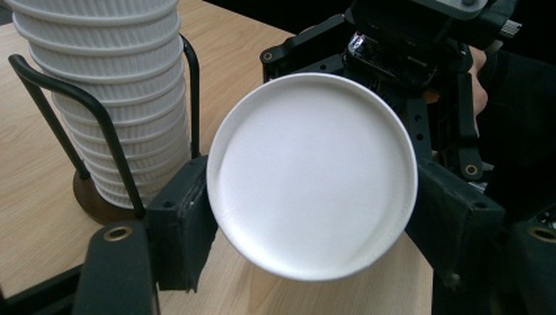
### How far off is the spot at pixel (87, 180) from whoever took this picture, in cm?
23.7cm.

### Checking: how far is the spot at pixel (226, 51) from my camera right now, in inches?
I'd say 17.4in.

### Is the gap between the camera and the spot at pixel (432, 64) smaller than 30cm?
Yes

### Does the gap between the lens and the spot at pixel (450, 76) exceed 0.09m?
Yes

